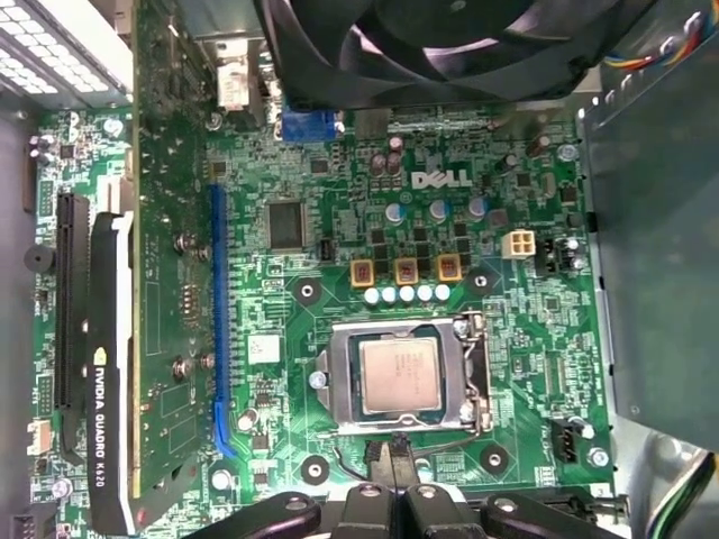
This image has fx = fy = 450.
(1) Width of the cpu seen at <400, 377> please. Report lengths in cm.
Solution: 3.2
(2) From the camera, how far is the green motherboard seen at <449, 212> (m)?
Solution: 0.195
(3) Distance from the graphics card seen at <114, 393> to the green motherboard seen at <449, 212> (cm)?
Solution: 14.4
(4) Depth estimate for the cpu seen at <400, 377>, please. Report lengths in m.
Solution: 0.183
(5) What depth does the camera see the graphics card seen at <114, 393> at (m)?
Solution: 0.119
